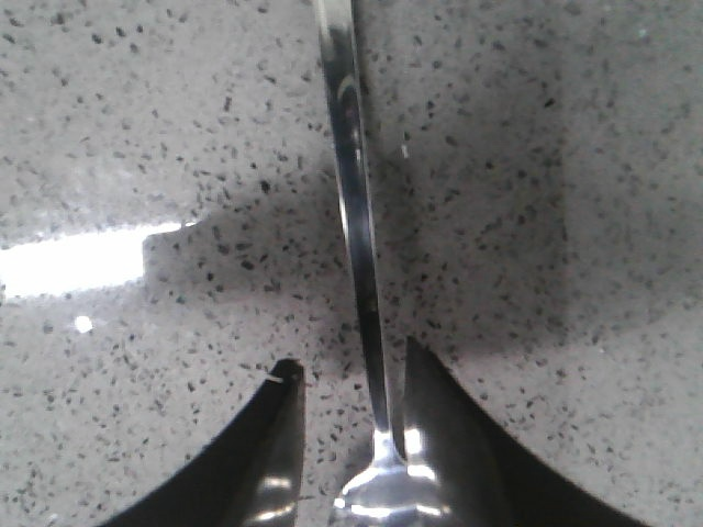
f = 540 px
**camera to the spot at (101, 408) distance pls
In centimeters, please.**
14.6

**does the spot at (695, 225) exceed 10 cm in distance from the camera
Write 1 for yes and 0 for no.**
1

**How far would I have to move to get from the spot at (572, 395) to the spot at (513, 93) in a straight line? In centimeters, please.**
8.5

